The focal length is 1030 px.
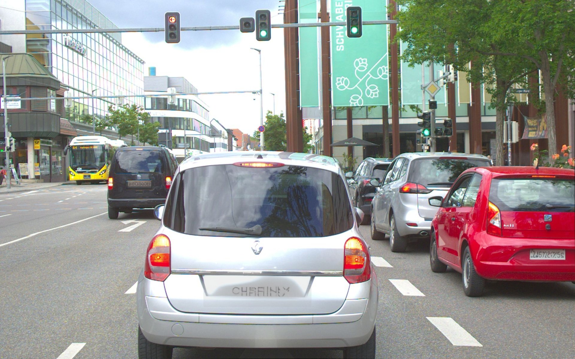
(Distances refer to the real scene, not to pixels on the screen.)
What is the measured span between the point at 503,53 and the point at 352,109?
150ft

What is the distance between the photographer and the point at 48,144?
73.5 m

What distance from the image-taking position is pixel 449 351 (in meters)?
8.28

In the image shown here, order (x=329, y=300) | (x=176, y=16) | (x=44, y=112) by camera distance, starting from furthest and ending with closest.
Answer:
(x=44, y=112)
(x=176, y=16)
(x=329, y=300)

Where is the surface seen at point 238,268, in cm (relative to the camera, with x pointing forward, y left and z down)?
(668, 30, 60)

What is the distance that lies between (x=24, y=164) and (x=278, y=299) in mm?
69071

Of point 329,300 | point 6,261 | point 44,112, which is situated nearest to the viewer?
point 329,300

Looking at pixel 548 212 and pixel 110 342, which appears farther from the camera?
pixel 548 212

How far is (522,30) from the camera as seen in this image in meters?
21.4

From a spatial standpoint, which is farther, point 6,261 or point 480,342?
point 6,261

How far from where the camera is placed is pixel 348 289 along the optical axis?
22.1 ft

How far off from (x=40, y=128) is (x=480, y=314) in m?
65.0

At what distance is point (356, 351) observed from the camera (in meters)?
6.71

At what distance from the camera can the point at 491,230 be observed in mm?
11132

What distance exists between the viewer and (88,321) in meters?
9.58

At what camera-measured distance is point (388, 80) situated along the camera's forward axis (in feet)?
213

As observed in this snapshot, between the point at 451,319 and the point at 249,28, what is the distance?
25469 mm

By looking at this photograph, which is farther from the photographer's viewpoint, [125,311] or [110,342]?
[125,311]

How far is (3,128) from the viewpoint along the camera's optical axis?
72033 millimetres

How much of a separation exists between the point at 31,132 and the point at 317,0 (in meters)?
22.7

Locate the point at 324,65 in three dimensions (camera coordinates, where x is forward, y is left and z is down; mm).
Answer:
(64786, -2437, -6956)

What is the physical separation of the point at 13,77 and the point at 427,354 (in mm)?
59988

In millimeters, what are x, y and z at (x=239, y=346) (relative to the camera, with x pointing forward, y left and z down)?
(6681, 298, 1104)
